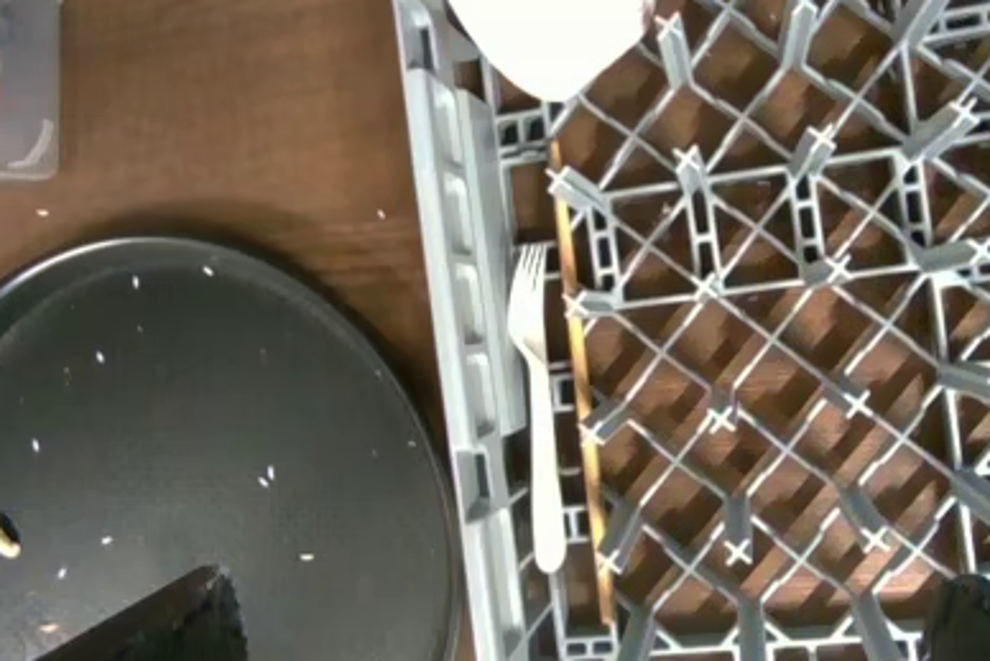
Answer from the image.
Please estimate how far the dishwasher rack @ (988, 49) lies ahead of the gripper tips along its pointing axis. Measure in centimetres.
Something like 33.0 centimetres.

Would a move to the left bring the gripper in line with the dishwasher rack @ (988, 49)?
no

